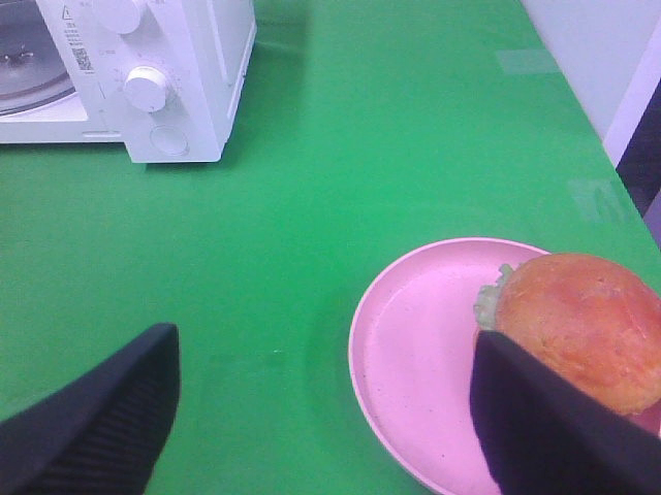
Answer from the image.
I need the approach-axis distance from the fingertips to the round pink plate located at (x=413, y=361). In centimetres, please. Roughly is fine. 18 cm.
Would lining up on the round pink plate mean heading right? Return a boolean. True
